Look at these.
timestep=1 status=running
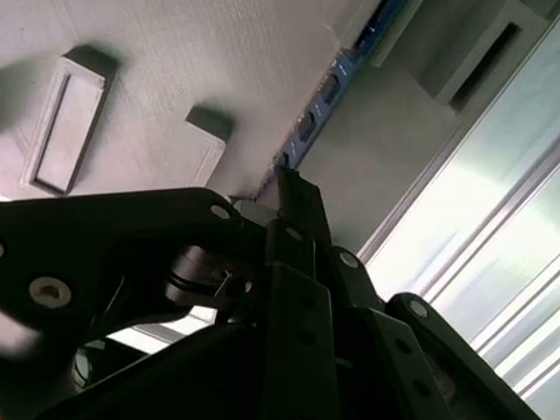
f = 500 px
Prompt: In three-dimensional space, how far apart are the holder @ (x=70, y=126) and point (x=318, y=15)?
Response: 0.096 m

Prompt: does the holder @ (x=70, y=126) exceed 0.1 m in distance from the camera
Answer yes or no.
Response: Yes

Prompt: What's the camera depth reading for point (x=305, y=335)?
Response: 0.086 m

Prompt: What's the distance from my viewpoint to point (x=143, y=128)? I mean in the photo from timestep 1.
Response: 0.189 m

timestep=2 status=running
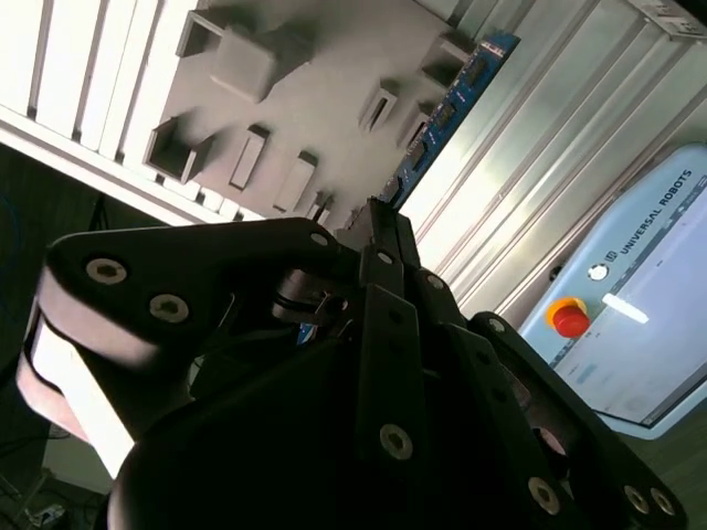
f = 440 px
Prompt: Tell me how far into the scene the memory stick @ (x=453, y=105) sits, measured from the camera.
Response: 0.162 m

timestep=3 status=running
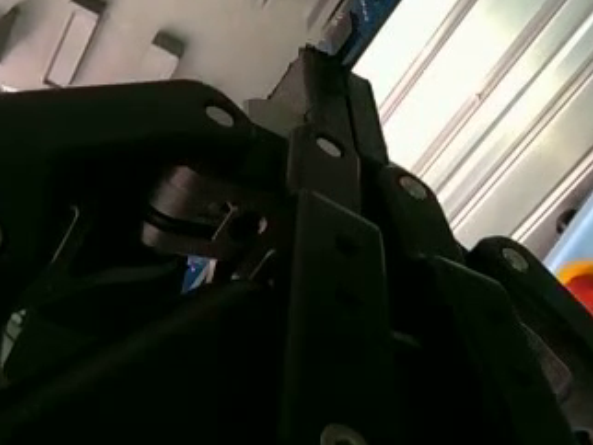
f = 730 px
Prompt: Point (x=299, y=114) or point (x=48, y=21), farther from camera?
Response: Point (x=48, y=21)

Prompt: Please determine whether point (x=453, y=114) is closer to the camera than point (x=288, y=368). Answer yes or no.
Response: No

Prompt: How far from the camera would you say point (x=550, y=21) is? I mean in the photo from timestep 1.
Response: 0.176 m

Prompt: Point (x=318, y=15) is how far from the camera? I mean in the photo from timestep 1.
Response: 0.170 m

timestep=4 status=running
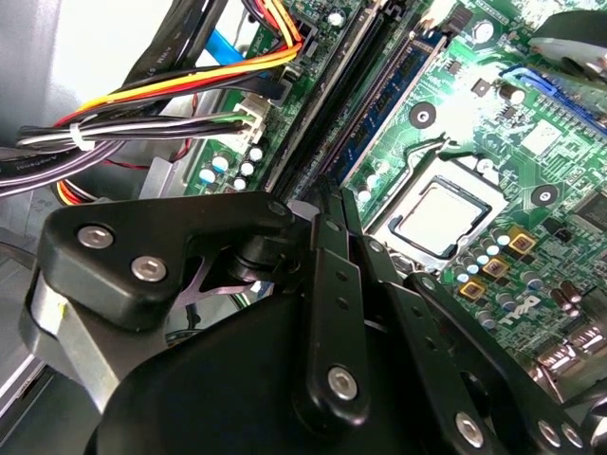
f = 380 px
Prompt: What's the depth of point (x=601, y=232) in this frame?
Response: 0.191 m

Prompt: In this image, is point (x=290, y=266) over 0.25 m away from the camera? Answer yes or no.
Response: No

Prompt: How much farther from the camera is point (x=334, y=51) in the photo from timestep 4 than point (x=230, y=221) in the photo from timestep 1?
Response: 0.029 m

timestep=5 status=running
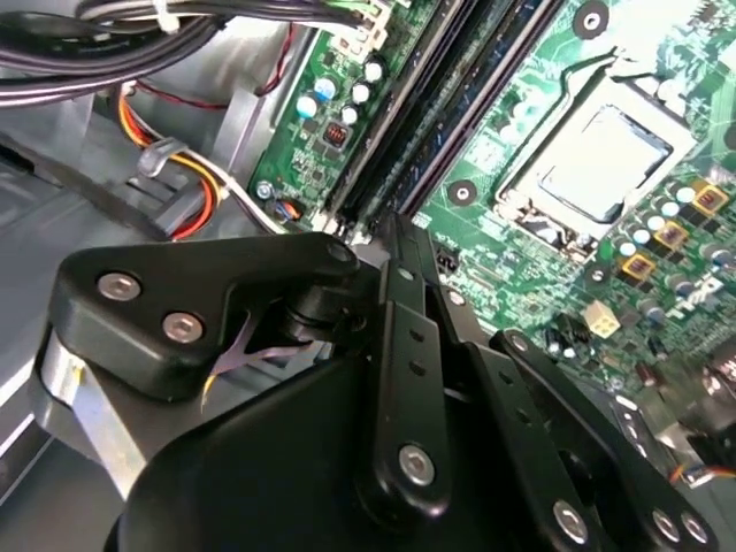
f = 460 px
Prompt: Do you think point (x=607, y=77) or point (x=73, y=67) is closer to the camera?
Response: Point (x=73, y=67)

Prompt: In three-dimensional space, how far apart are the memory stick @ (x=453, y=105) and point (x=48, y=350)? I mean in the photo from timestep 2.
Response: 0.145 m

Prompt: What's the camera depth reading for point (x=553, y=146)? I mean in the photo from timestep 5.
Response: 0.175 m

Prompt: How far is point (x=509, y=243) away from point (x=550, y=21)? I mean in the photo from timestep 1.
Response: 0.090 m

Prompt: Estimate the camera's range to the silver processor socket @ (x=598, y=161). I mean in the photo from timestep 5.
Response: 0.175 m

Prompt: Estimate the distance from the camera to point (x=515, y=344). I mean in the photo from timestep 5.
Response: 0.123 m

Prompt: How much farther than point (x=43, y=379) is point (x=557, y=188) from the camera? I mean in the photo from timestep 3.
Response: 0.374 m

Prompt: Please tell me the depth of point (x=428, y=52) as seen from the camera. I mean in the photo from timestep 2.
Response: 0.329 m

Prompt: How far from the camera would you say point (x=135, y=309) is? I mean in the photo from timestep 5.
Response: 0.072 m

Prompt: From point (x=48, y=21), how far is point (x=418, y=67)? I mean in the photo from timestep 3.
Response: 0.204 m

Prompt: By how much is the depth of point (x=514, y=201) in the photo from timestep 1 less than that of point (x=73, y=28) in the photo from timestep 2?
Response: 0.134 m

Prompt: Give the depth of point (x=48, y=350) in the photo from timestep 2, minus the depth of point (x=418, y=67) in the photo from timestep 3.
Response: -0.321 m

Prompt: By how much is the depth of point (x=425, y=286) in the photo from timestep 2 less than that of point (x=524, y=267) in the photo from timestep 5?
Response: 0.083 m

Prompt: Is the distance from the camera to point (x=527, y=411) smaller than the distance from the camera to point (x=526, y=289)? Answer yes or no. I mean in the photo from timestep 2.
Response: Yes

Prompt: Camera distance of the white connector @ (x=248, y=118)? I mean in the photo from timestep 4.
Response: 0.151 m

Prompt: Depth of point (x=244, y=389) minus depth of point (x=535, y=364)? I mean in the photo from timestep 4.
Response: -0.176 m

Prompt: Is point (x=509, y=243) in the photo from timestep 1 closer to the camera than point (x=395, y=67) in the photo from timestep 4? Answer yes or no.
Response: No

